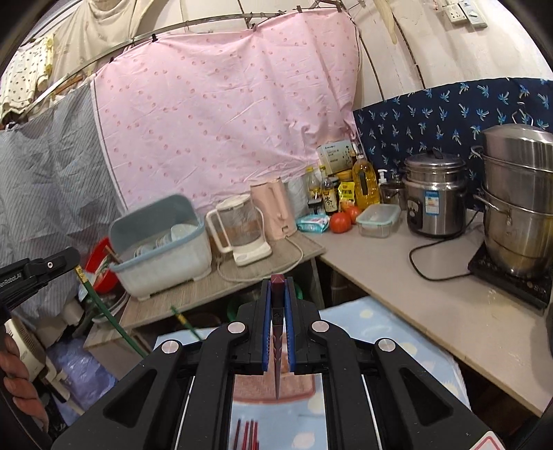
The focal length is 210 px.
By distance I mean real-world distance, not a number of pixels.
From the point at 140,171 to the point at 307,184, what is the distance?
2.726ft

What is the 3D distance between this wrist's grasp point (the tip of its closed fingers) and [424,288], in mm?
482

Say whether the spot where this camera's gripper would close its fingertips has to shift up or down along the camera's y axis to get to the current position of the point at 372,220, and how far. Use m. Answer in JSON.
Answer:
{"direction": "up", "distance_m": 0.081}

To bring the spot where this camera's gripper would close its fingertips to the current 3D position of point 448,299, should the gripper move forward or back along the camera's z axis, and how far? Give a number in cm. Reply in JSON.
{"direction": "forward", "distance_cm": 23.4}

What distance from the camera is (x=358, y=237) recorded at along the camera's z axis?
0.777 m

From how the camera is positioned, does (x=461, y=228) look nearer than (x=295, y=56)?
Yes

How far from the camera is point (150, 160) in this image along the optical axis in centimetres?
78.0

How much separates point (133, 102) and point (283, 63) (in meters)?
0.758

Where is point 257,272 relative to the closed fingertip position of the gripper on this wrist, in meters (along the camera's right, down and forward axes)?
(-0.069, 0.094, 0.565)

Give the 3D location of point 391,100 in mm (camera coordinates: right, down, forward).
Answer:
(531, -621, 763)

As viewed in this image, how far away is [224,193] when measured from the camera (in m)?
0.946

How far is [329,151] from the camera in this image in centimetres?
109.5

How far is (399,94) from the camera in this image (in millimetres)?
790

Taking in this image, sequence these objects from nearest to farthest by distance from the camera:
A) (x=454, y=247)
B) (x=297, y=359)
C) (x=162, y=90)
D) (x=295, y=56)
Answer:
1. (x=297, y=359)
2. (x=454, y=247)
3. (x=162, y=90)
4. (x=295, y=56)

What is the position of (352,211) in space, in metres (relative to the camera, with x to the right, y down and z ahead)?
(0.315, -0.091, 0.867)

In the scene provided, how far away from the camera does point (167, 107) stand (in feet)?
2.390

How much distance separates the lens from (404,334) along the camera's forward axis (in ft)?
1.232

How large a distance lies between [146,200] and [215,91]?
58.0cm

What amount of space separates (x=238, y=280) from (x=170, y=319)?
38.7 centimetres

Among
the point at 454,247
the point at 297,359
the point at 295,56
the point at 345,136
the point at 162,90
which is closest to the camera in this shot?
the point at 297,359

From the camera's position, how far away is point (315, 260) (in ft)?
2.650

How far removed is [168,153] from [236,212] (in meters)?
0.428

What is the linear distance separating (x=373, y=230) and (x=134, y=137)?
41.66 inches

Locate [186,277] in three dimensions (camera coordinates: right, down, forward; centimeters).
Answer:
(-33.3, 16.1, 72.2)

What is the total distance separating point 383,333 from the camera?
0.402m

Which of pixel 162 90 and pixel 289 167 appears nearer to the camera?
pixel 162 90

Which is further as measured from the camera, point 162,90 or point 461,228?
point 162,90
